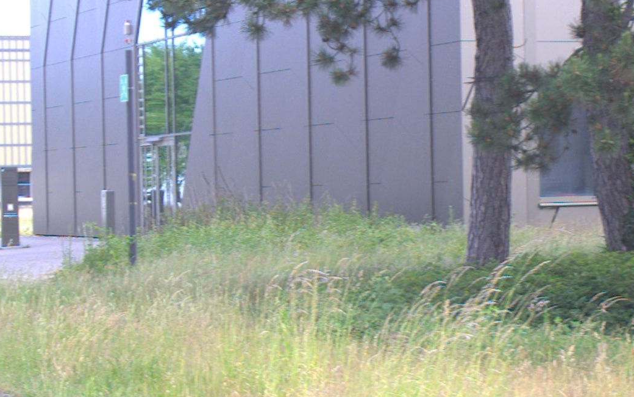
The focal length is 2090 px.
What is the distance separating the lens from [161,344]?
50.9 ft

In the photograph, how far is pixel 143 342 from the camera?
16.5m

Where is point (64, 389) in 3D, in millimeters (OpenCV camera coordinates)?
(-1672, 1260, 13801)

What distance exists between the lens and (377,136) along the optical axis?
40589mm

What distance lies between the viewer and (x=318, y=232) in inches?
1379

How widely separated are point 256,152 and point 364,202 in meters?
9.50

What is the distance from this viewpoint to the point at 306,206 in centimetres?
3706

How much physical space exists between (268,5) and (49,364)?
4832 mm

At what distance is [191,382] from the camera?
43.4ft

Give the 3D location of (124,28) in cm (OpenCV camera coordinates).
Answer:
(-510, -446, 5511)

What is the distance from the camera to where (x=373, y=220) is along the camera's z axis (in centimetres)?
3574

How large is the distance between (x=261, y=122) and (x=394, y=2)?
1012 inches

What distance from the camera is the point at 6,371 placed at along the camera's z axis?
51.1ft

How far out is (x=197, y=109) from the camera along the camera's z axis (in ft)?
166

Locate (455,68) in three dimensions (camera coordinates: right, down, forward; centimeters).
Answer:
(249, -232, 3774)
